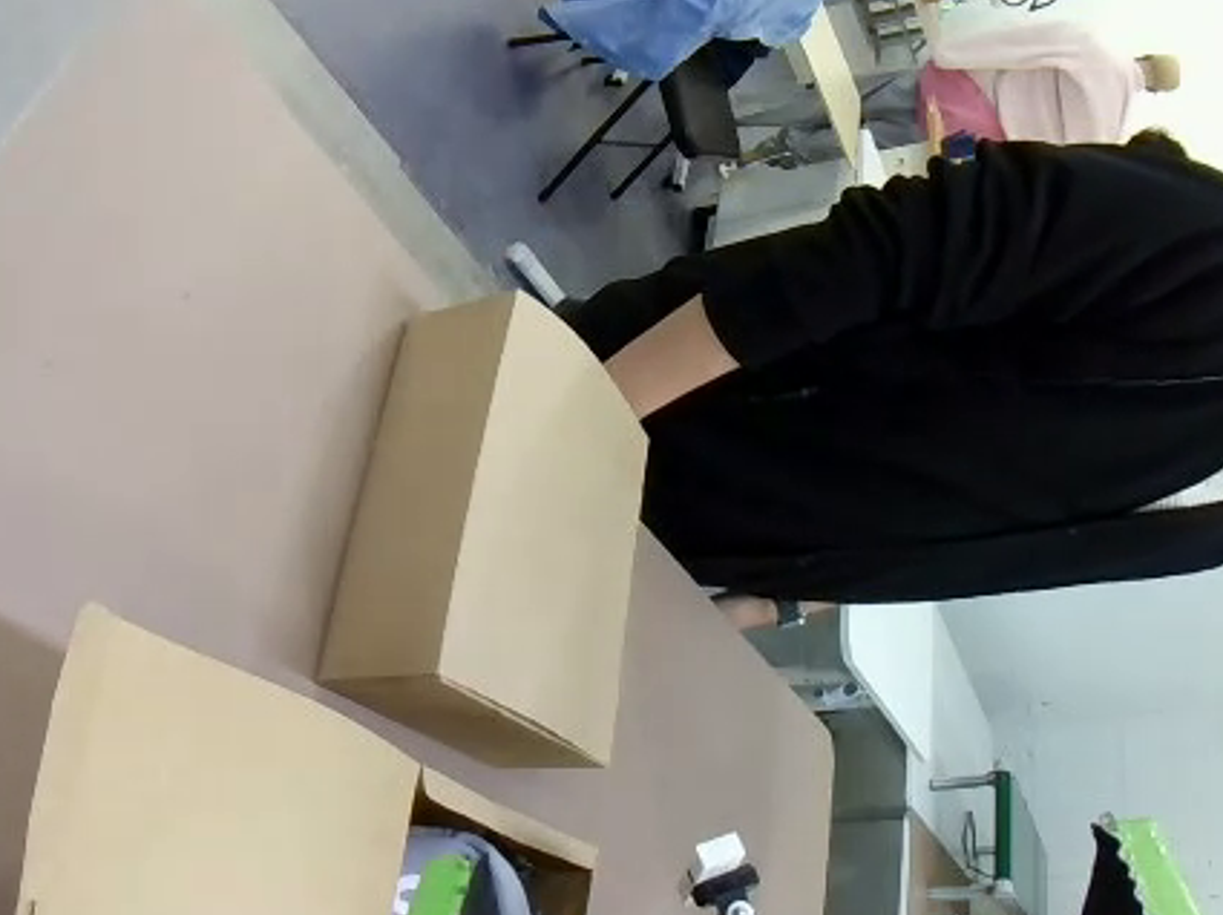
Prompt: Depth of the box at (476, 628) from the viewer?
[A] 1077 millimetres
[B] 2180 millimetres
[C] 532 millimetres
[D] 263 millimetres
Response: [C] 532 millimetres

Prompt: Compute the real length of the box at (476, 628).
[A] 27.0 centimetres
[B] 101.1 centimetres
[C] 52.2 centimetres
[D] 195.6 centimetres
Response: [A] 27.0 centimetres

